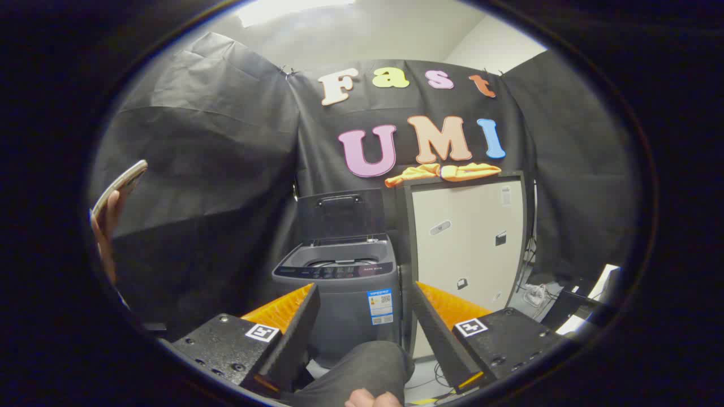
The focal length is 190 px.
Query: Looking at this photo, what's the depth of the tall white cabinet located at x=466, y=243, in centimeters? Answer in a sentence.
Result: From the lens, the tall white cabinet located at x=466, y=243 is about 39 centimeters away.
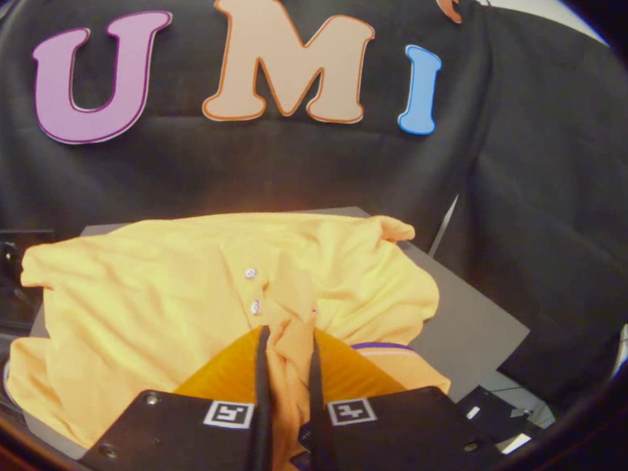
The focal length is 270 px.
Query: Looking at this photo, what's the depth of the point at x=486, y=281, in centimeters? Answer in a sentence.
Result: From the lens, the point at x=486, y=281 is about 86 centimeters away.
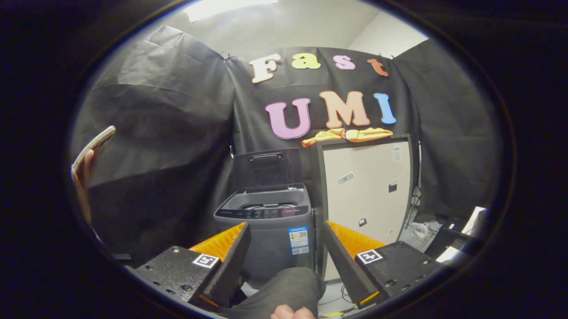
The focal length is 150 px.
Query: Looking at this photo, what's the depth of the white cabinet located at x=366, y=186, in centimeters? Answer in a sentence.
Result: From the lens, the white cabinet located at x=366, y=186 is about 39 centimeters away.
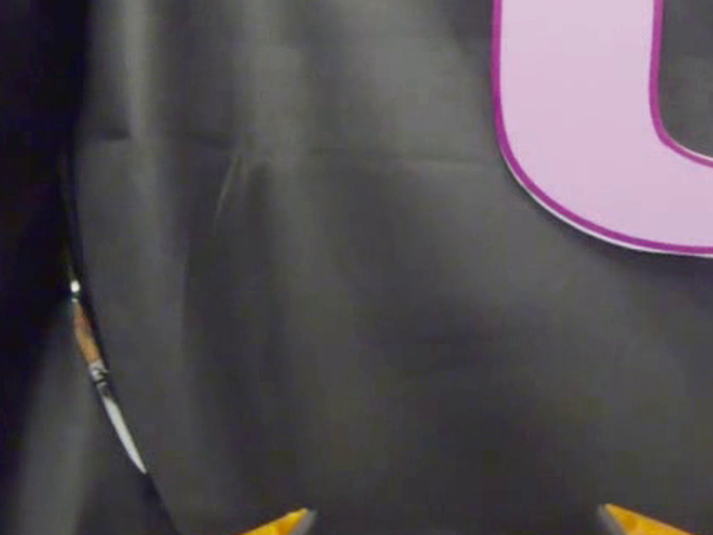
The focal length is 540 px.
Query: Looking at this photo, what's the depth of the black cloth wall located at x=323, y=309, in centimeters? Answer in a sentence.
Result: From the lens, the black cloth wall located at x=323, y=309 is about 37 centimeters away.
